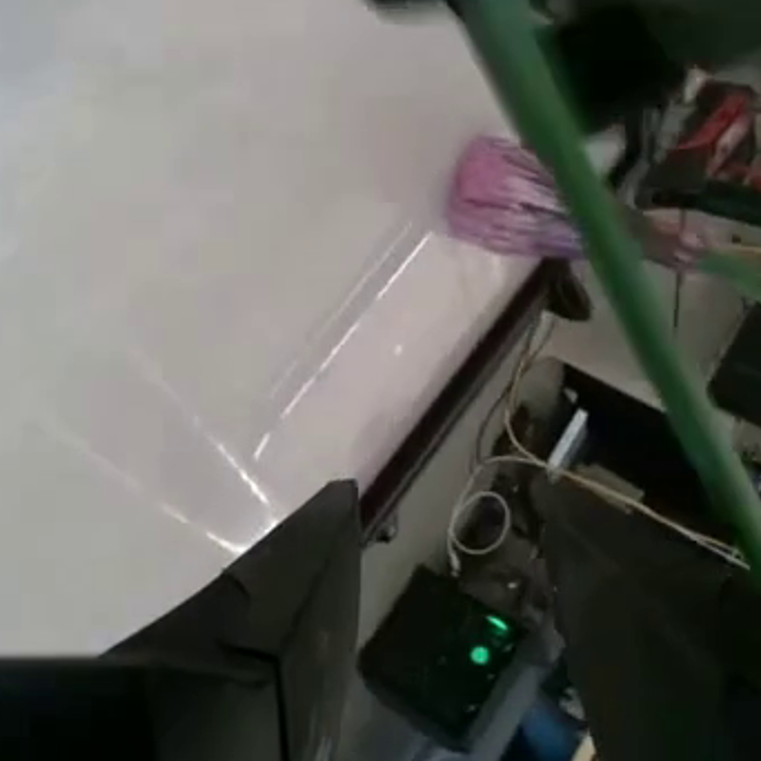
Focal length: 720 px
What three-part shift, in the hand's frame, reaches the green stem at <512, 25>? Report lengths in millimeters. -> 2 mm right; 65 mm up; 16 mm back
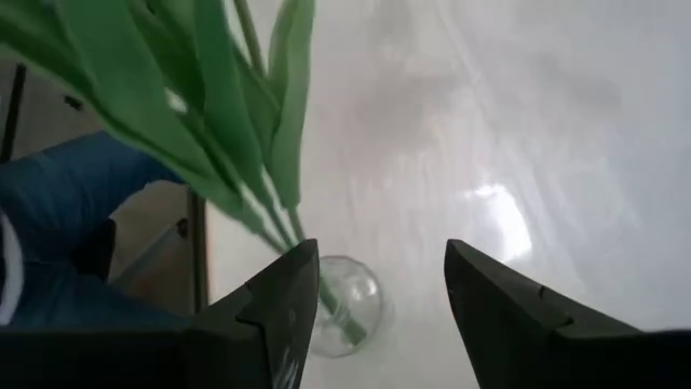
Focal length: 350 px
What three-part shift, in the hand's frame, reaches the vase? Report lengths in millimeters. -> 11 mm left; 133 mm down; 164 mm forward
